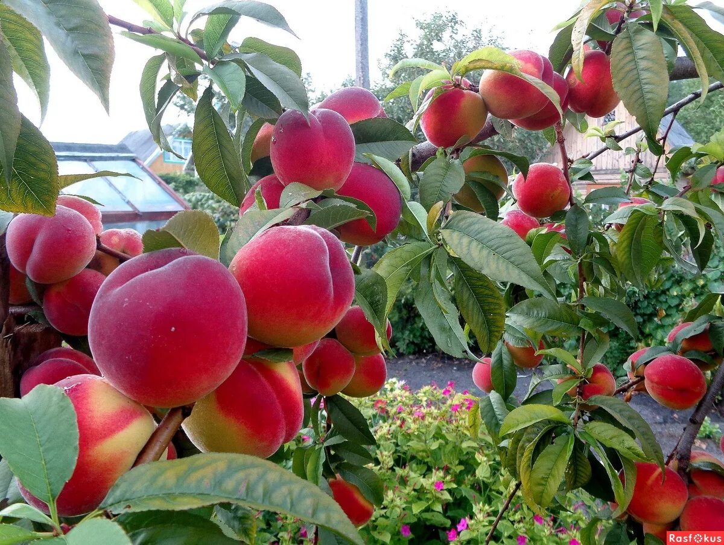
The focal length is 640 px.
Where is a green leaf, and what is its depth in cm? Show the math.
Position in the image: (217, 153)
Edges: (201, 96), (234, 205)
Size in pixels = sqrt((234 - 201)^2 + (205 - 96)^2) = 114 px
Real size ≈ 8.7 cm
Depth = focal length * real size / size in pixels = 640 * 8.7 / 114 = 48.8 cm
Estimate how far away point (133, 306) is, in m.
0.303
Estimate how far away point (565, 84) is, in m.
0.653
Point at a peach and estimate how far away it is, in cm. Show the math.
Position in the image: (168, 327)
Edges: (105, 377), (230, 274)
Size in pixels = sqrt((230 - 105)^2 + (377 - 274)^2) = 162 px
Real size ≈ 7.8 cm
Depth = focal length * real size / size in pixels = 640 * 7.8 / 162 = 30.8 cm
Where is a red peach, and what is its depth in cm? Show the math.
Position in the image: (312, 148)
Edges: (271, 138), (354, 159)
Size in pixels = sqrt((354 - 271)^2 + (159 - 138)^2) = 86 px
Real size ≈ 6.0 cm
Depth = focal length * real size / size in pixels = 640 * 6.0 / 86 = 44.7 cm
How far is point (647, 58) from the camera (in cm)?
55.4
